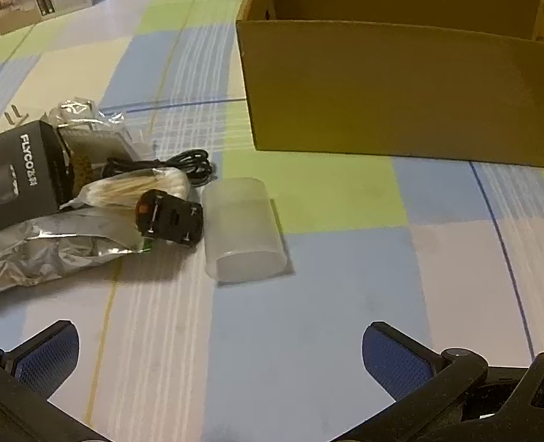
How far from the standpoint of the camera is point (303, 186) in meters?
0.360

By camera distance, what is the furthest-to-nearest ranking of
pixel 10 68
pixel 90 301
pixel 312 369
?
pixel 10 68 > pixel 90 301 > pixel 312 369

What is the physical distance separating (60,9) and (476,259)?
0.707 metres

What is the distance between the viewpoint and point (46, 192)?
30.6 centimetres

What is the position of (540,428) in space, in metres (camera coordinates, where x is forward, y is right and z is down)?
(0.058, 0.047, 0.035)

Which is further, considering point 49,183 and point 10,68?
point 10,68

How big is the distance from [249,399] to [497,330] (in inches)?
6.92

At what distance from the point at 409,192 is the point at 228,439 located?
235mm

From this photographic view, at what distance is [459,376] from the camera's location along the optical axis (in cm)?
7.9

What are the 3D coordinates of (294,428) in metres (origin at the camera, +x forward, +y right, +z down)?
(0.242, 0.016, 0.124)

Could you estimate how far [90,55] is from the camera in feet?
1.726

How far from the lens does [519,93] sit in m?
0.295

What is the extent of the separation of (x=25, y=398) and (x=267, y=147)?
33.6 centimetres

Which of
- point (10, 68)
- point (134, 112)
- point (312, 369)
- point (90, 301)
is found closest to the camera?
point (312, 369)

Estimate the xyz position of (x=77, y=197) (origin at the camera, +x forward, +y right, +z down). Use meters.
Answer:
(0.302, -0.143, -0.017)

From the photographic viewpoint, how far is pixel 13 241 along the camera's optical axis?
10.41 inches

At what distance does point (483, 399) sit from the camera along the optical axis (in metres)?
0.079

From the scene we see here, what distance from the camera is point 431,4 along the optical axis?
446 millimetres

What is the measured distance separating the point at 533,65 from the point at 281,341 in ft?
0.896

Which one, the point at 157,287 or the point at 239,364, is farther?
the point at 157,287

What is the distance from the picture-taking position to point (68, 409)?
24.8cm

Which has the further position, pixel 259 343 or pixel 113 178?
pixel 113 178

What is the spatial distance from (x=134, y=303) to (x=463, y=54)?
0.299 metres
